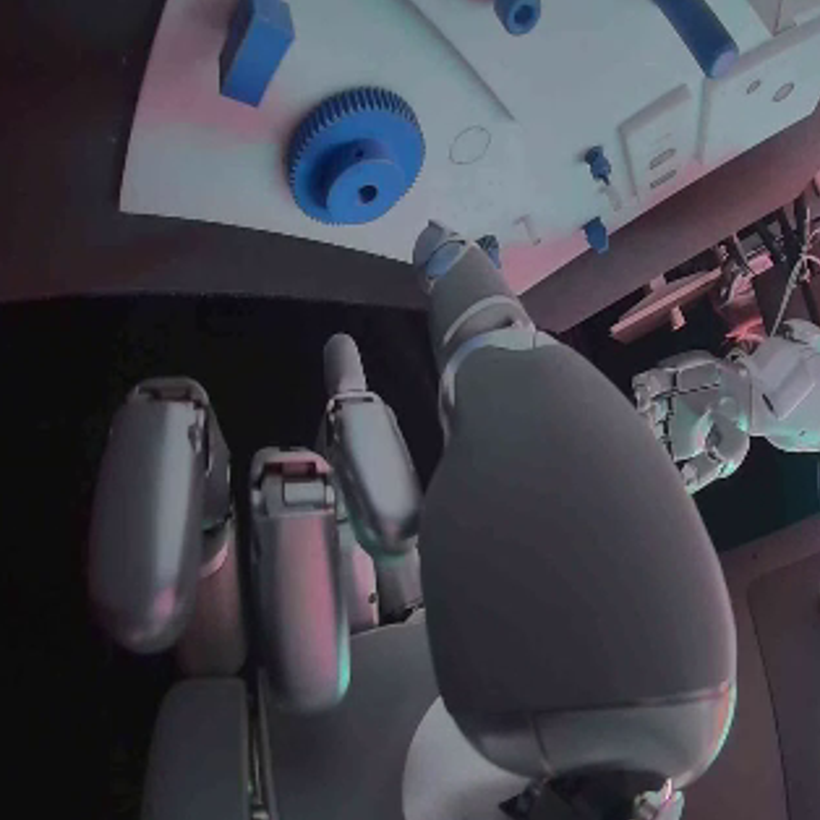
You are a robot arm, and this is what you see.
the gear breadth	5.8 cm
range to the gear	12.2 cm
